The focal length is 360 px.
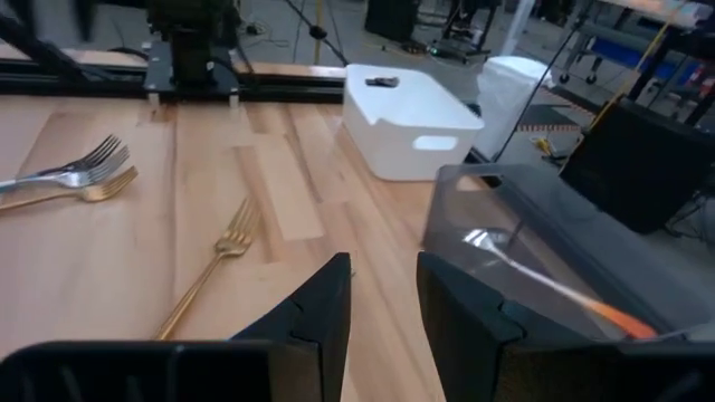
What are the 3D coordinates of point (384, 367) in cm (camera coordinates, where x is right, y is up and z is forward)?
(2.2, -11.9, 26.0)

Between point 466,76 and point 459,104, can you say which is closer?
point 459,104

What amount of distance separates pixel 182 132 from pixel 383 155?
10.06 inches

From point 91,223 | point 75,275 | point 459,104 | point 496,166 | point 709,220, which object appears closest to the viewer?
point 75,275

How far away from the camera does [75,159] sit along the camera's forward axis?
0.38 m

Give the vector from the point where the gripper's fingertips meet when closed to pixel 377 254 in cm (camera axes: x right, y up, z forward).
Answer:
(1.1, -3.1, 24.2)

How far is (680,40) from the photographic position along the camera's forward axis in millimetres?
2300

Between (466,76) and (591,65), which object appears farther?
(591,65)

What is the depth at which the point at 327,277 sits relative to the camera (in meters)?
0.09

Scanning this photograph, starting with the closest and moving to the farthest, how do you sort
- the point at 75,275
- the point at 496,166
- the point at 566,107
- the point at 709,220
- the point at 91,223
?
the point at 75,275 < the point at 91,223 < the point at 496,166 < the point at 709,220 < the point at 566,107

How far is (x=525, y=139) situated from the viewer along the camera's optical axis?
283.0 centimetres

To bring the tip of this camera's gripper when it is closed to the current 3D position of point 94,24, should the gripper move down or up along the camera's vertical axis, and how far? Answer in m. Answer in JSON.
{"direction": "up", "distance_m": 0.125}

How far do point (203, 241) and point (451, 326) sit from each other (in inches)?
11.25

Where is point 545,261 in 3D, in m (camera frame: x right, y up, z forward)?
(0.205, -0.063, 0.385)

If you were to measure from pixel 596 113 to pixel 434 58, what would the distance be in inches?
69.61

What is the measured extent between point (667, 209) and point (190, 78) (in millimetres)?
2365

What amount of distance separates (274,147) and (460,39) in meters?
4.77

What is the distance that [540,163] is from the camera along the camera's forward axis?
2.50m

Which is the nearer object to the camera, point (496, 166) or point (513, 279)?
point (513, 279)

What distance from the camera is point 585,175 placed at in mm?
2103

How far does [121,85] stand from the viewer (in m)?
0.48

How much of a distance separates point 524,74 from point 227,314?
2.16 meters

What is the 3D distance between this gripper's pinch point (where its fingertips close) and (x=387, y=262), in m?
0.24

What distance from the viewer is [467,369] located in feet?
0.24

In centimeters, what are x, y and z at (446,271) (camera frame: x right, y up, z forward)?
(2.3, -1.7, 9.1)

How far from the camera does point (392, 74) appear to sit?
582 mm

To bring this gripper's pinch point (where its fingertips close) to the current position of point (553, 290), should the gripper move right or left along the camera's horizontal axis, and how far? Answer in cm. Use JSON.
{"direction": "right", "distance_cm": 16.2}
